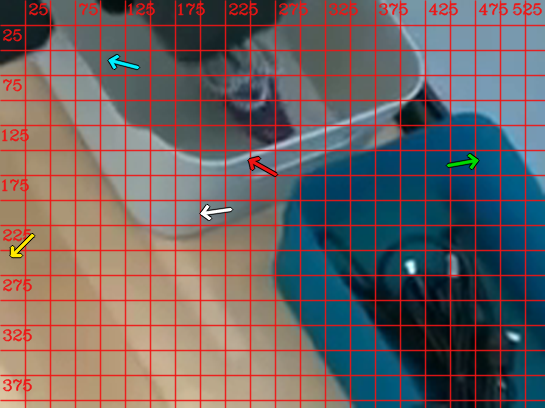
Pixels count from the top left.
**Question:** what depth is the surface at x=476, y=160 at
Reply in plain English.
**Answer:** It's roughly 46.6 cm from the lens.

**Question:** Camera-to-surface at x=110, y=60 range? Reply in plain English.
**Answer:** Estimated at 48.4 cm.

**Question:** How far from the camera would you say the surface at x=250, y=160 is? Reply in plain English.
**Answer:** I'd say 37.9 cm.

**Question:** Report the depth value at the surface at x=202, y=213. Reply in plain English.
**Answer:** Its depth is about 41.6 cm.

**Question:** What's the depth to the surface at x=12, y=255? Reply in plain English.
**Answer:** Its depth is about 42.2 cm.

